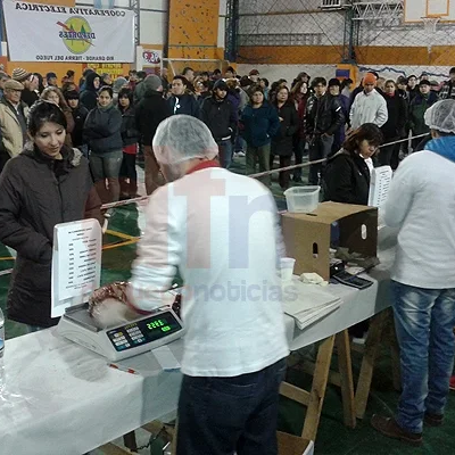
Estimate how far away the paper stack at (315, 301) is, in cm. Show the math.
Edges: (283, 303), (341, 303)
True size ~ 24.3 cm
Size in the image = 341 - 283 = 58 px
Focal length ~ 660 px
Distance = focal length * true size / size in the image = 660 * 24.3 / 58 = 276.5 cm
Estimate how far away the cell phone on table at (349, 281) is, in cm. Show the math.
Edges: (334, 274), (368, 287)
True size ~ 16.8 cm
Size in the image = sqrt((368 - 334)**2 + (287 - 274)**2) = 36 px
Distance = focal length * true size / size in the image = 660 * 16.8 / 36 = 308.0 cm
